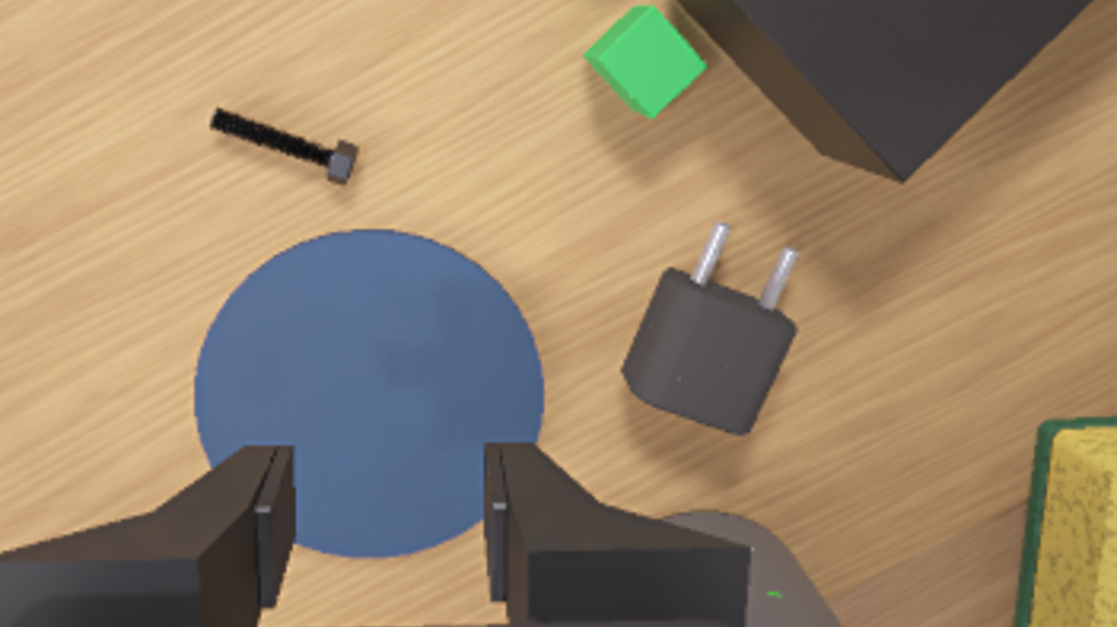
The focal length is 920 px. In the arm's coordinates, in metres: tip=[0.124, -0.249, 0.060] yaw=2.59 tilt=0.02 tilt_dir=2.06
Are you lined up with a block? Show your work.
Block: at (644, 62)
Going straight down, the gripper lands at: (404, 309)
Gap right in the image ≈ 0.055 m
Gap up in the image ≈ 0.065 m
Image right, in the arm's axes = (cos(yaw), sin(yaw)) = (cos(2.59), sin(2.59)) = (-0.852, 0.524)
Image up, in the arm's axes = (-sin(yaw), cos(yaw)) = (-0.524, -0.852)
Move = gap right × image right + gap up × image up = 0.055 × (-0.852, 0.524) + 0.065 × (-0.524, -0.852) = (-0.081, -0.027) m
New position = tip + move = (0.124, -0.249) + (-0.081, -0.027) = (0.043, -0.276) m
Distance to move = √((-0.081)² + (-0.027)²) = 0.085 m
Lined up (within 0.02 m)? 0.085 ≥ 0.02, so no
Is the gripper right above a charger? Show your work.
Charger: at (711, 342)
Going straight down, the gripper lands at: (404, 309)
Gap right in the image ≈ 0.074 m
Gap up in the image ≈ -0.002 m
Image right, in the arm's axes = (cos(yaw), sin(yaw)) = (cos(2.59), sin(2.59)) = (-0.852, 0.524)
Image up, in the arm's axes = (-sin(yaw), cos(yaw)) = (-0.524, -0.852)
Move = gap right × image right + gap up × image up = 0.074 × (-0.852, 0.524) + (-0.002) × (-0.524, -0.852) = (-0.062, 0.040) m
New position = tip + move = (0.124, -0.249) + (-0.062, 0.040) = (0.062, -0.209) m
Distance to move = √((-0.062)² + 0.040²) = 0.074 m
Lined up (within 0.02 m)? 0.074 ≥ 0.02, so no
